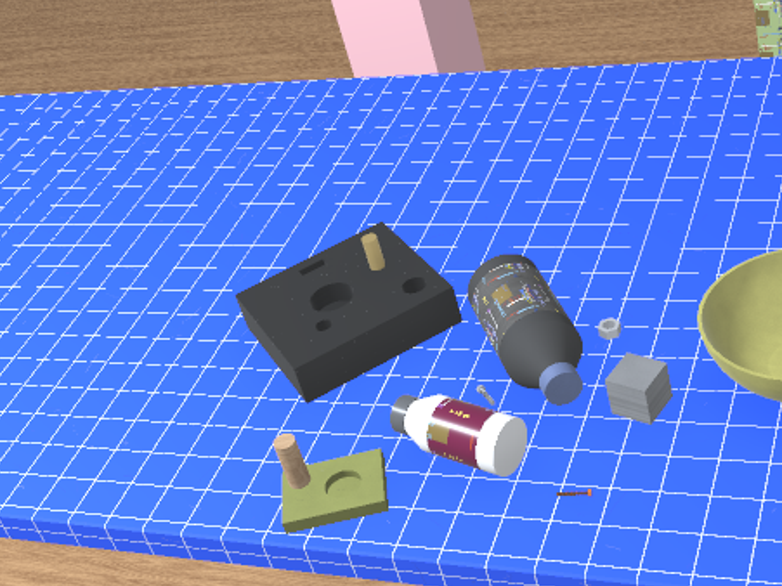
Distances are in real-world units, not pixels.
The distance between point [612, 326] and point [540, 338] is 10.1 cm.
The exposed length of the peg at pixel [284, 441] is 4.2 cm.
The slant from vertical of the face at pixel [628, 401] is 0°.
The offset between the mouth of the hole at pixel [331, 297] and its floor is 2.0 cm.
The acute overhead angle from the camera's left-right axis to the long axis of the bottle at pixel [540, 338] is 76°.
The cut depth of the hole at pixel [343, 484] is 0.7 cm.
